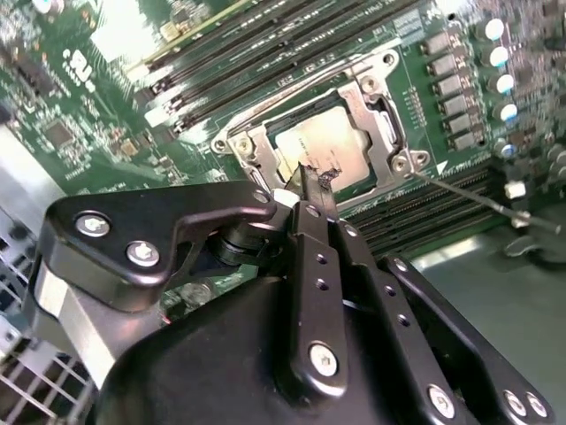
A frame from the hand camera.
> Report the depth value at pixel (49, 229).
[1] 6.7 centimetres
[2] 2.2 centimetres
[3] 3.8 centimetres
[1]
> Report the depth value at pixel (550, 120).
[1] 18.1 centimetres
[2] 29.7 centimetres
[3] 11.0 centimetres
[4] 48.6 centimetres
[1]
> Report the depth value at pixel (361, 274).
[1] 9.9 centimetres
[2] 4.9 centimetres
[1]
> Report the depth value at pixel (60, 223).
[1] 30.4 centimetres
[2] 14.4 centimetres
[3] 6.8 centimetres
[3]
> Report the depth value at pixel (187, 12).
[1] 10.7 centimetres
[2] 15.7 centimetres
[2]
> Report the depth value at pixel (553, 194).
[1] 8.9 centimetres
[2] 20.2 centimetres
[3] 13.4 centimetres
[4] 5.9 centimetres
[2]
